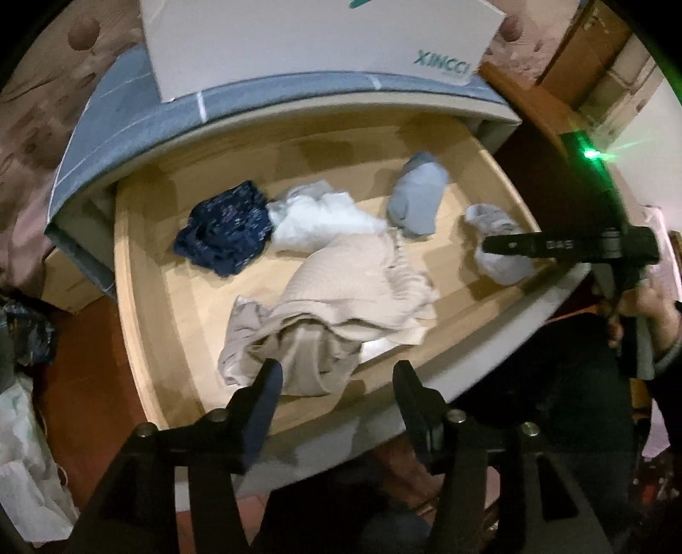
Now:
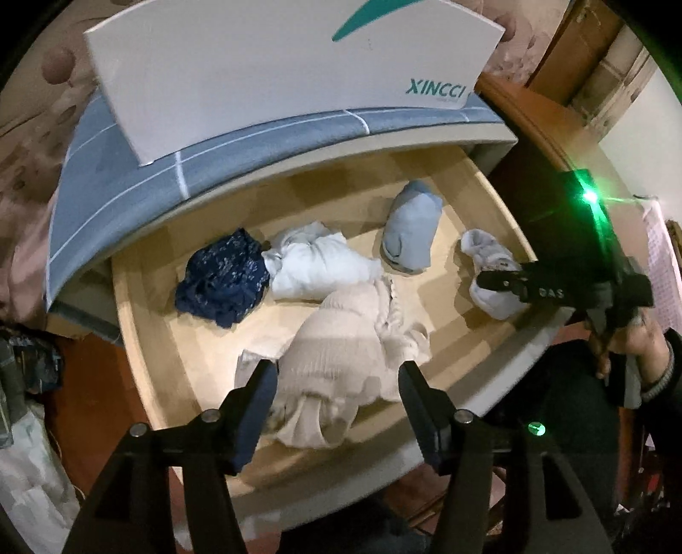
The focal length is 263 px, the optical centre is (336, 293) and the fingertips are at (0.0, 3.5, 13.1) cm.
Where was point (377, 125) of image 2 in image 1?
[386, 84]
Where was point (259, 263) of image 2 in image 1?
[263, 213]
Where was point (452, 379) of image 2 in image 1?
[463, 332]
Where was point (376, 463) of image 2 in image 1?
[375, 416]
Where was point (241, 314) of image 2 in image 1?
[241, 264]
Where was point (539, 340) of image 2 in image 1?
[549, 298]
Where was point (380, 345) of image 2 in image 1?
[387, 283]
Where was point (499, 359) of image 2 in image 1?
[509, 315]
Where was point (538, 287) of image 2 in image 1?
[545, 240]
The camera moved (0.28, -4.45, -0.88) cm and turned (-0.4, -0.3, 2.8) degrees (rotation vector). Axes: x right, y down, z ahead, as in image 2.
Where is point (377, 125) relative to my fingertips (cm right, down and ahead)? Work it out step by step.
Match in image 1: (386, 84)
Lens distortion: too large to triangulate
Depth ≈ 16.4 cm
Right of the camera ≈ 3.0 cm
Down from the camera ≈ -12.5 cm
From the fingertips = (right, down, depth) − fingertips = (3.0, -12.5, 16.4) − (0.0, 3.5, 13.1) = (3.0, -16.0, 3.3) cm
Would the fingertips close on that exact spot? no
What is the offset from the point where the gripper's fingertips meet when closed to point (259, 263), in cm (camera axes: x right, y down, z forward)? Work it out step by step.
Match in image 1: (263, 213)
Lens distortion: too large to triangulate
Depth ≈ 23.8 cm
Right of the camera ≈ -7.3 cm
Down from the camera ≈ -2.9 cm
From the fingertips = (right, down, depth) − fingertips = (-7.3, -2.9, 23.8) − (0.0, 3.5, 13.1) = (-7.3, -6.4, 10.7) cm
Would the fingertips close on that exact spot? no
